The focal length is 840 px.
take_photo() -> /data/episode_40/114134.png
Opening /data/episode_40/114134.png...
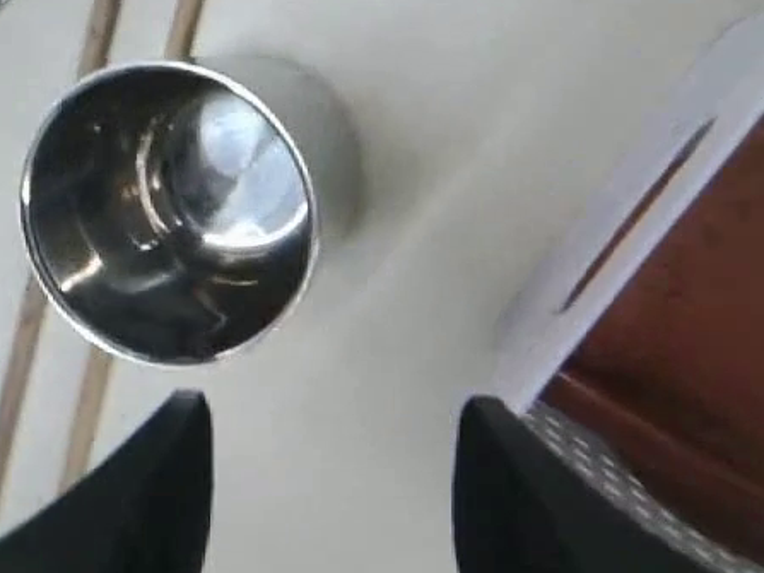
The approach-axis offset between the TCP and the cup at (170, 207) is 14.4 cm.
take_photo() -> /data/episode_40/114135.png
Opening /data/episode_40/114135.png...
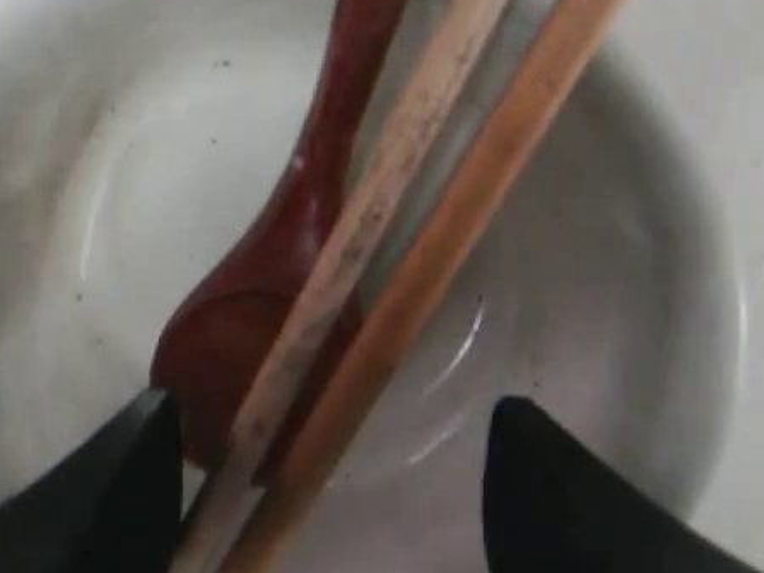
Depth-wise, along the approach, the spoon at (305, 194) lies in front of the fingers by 2.0 cm.
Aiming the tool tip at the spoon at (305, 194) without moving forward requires 0.2 cm left and 3.6 cm up.
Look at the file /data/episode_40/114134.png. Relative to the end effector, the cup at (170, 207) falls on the left.
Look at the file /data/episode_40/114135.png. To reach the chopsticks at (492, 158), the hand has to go right.
